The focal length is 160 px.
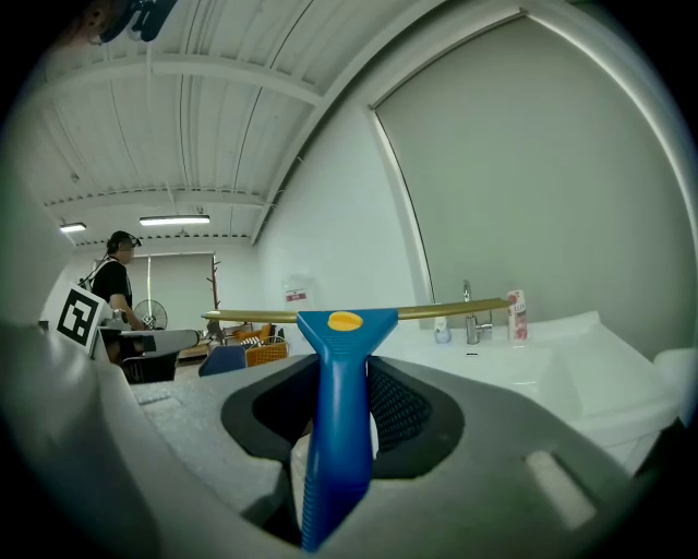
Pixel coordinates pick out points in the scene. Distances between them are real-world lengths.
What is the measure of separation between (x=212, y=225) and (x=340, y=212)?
325.3 centimetres

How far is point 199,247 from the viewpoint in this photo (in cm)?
310.4

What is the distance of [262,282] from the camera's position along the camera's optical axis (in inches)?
145.86

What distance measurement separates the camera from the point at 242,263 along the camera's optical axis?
3.666 meters

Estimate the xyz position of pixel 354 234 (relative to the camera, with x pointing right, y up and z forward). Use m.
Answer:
(0.056, 0.306, 1.108)

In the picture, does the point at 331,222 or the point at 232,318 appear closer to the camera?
the point at 232,318

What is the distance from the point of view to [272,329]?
277.9cm

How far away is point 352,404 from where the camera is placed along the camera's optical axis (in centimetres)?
7.5

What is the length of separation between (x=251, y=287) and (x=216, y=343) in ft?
5.204

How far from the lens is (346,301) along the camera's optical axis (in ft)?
4.081

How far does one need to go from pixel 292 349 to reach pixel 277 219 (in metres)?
1.948

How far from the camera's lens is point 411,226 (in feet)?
2.891

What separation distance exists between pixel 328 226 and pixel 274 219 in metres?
1.686

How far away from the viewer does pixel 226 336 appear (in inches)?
127.34

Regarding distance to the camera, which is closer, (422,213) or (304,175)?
(422,213)

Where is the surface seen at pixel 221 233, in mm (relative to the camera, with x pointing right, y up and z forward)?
(-2891, 1053, 3197)

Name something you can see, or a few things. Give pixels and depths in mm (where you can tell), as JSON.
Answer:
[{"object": "blade", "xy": [459, 310], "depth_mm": 134}, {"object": "handle", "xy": [336, 437]}]

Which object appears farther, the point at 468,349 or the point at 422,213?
the point at 422,213
